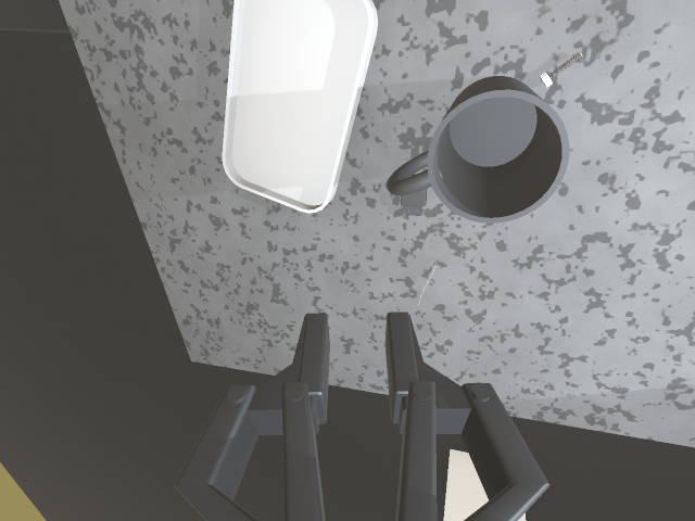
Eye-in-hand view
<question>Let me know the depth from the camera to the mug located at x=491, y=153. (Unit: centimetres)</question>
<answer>28.4</answer>
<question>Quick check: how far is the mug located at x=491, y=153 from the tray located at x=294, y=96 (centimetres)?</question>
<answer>16.1</answer>
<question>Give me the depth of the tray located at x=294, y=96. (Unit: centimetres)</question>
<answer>31.0</answer>
